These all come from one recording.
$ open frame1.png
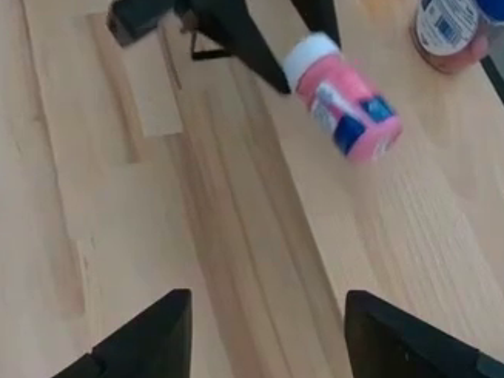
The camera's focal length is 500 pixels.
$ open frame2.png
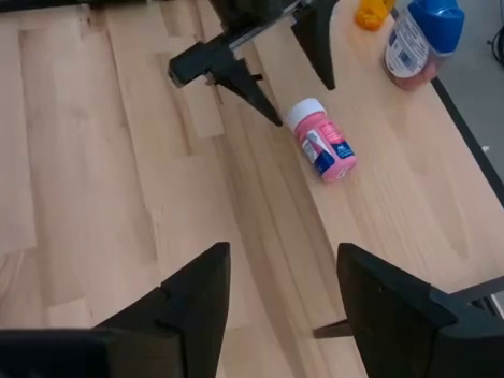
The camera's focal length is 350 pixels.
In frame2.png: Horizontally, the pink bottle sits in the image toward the right.
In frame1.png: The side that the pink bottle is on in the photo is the right.
